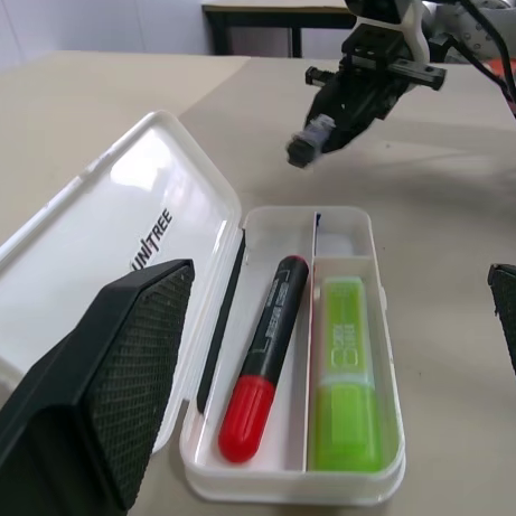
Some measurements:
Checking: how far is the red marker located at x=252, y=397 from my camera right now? Roughly 8 inches from the viewpoint.
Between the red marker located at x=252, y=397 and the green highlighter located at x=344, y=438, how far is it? Estimated: 2 inches.
